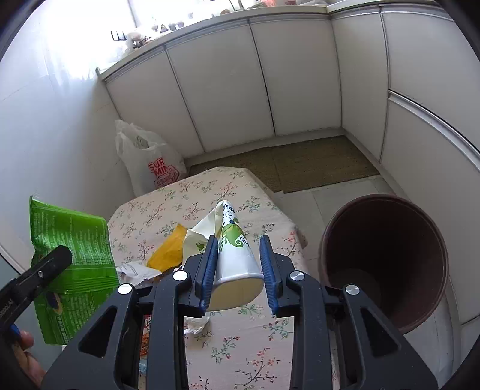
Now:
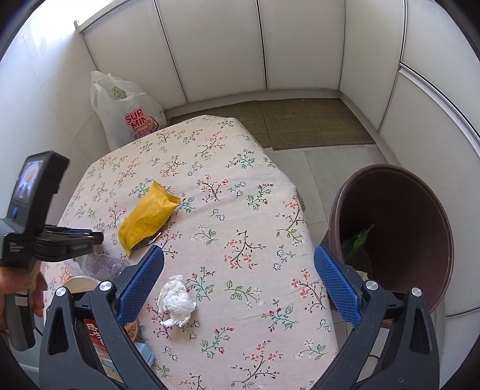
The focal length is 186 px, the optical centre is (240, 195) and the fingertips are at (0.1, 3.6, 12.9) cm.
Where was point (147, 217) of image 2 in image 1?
[173, 251]
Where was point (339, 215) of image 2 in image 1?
[325, 244]
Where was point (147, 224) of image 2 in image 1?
[172, 257]
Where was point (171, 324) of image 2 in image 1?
[187, 333]
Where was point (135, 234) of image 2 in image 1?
[162, 264]
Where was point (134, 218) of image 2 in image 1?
[162, 252]
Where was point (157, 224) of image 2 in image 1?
[181, 257]
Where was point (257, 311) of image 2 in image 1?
[259, 323]
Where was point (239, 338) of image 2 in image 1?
[243, 346]
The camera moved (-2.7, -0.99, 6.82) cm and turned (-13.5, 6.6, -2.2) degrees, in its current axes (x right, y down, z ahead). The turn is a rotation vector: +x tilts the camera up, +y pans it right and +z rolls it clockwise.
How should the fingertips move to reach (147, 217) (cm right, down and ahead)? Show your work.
In image 1: (173, 251)
Lens distortion: too large to triangulate
Estimated depth ≈ 25.6 cm
Right of the camera ≈ -14.0 cm
Down from the camera ≈ 3.4 cm
From the fingertips = (right, down, depth) − fingertips = (-14.0, 3.4, 25.6) − (0.1, 3.6, 12.9) = (-14.1, -0.2, 12.7) cm
Between the fingers? no
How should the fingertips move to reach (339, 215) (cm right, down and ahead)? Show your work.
In image 1: (325, 244)
Lens distortion: large, but it has little effect on this depth
Corrected for the turn = (325, 244) rotated by (13.5, -6.6, 2.2) degrees = (297, 201)
Parallax in x = 297 − 339 = -42 px
Pixels from centre = 297 − 240 = 57 px
Depth = (focal length × move right − pixels from centre × move ahead) / parallax = (186 × (-2.7) − 57 × 6.82) / (-42) = (-502.2 − 388.74) / (-42) = -890.94 / (-42) = 21.2 cm
Right of the camera ≈ 12.8 cm
Down from the camera ≈ 2.5 cm
From the fingertips = (right, down, depth) − fingertips = (12.8, 2.5, 21.2) − (0.1, 3.6, 12.9) = (12.7, -1.1, 8.3) cm
Between the fingers? no
